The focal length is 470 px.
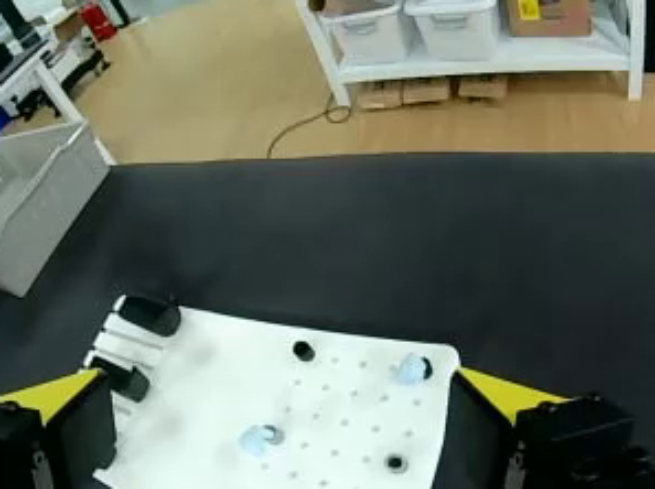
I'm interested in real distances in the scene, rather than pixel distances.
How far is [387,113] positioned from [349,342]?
1528 millimetres

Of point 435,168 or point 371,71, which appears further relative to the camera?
point 371,71

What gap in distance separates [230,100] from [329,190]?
194.5 centimetres

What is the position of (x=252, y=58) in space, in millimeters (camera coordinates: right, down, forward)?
(-404, -1022, 2397)

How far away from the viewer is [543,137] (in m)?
1.377

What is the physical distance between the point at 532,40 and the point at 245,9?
2.221 metres

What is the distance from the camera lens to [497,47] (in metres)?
1.453

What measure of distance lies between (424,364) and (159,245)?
29.2cm

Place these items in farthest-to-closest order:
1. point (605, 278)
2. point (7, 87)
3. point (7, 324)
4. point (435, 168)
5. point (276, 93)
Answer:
point (276, 93)
point (7, 87)
point (7, 324)
point (435, 168)
point (605, 278)

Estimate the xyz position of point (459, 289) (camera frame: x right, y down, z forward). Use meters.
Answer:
(0.089, 0.031, 0.306)

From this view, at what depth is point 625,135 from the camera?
126.0 centimetres

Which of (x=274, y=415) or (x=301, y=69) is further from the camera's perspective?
(x=301, y=69)

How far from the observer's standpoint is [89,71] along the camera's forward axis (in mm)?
3212

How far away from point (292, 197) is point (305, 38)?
219.1cm

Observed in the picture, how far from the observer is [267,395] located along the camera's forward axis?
29.7cm

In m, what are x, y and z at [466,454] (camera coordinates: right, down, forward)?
(0.031, 0.047, 0.093)

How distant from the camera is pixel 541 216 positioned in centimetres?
31.6

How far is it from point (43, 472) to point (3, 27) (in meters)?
4.373

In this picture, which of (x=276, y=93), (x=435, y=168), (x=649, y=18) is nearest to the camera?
(x=435, y=168)

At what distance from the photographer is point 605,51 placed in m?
1.289

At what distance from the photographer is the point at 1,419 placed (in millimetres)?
65

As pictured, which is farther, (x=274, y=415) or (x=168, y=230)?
(x=168, y=230)

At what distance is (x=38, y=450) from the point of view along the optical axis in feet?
0.223
